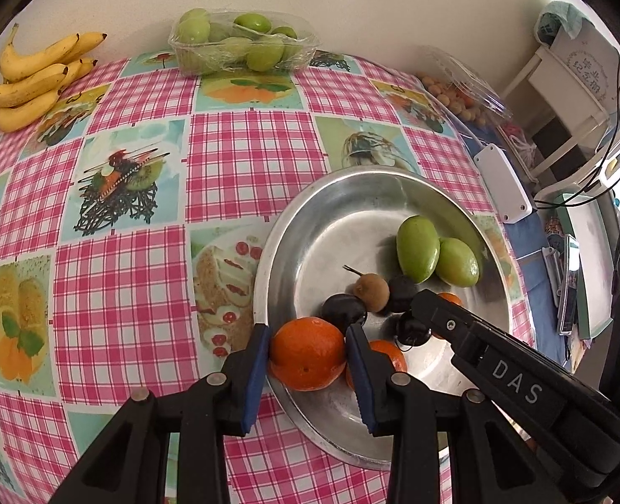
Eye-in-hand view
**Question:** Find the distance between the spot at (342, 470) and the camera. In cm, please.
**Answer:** 13.3 cm, roughly.

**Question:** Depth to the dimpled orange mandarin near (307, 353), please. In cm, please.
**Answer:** Looks like 10.3 cm.

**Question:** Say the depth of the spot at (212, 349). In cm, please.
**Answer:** It's 14.8 cm away.

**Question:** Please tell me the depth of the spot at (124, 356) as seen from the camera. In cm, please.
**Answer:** Around 12.8 cm.

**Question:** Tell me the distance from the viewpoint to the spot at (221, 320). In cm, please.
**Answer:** That's 15.7 cm.

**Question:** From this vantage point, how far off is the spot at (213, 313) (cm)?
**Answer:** Around 15.7 cm.

